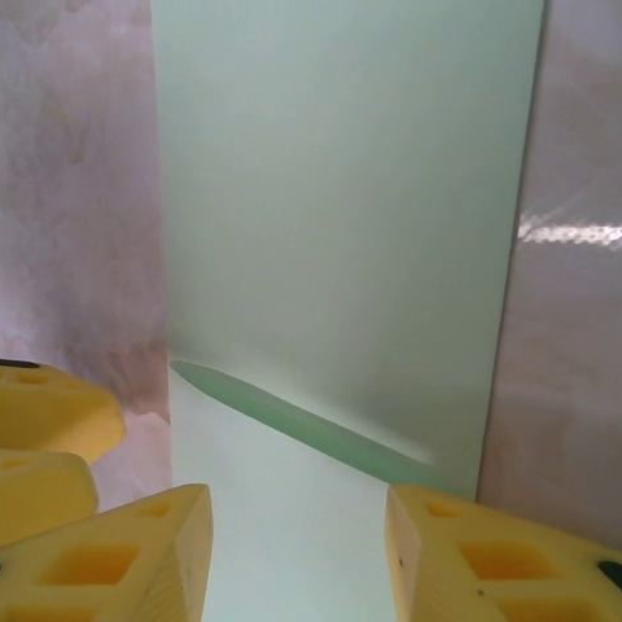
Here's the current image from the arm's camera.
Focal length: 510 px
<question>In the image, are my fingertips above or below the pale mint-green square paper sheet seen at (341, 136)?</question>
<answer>Below</answer>
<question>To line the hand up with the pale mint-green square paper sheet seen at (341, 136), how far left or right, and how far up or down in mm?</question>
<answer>right by 8 / up by 61</answer>
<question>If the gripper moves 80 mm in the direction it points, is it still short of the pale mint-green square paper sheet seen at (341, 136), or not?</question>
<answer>No</answer>
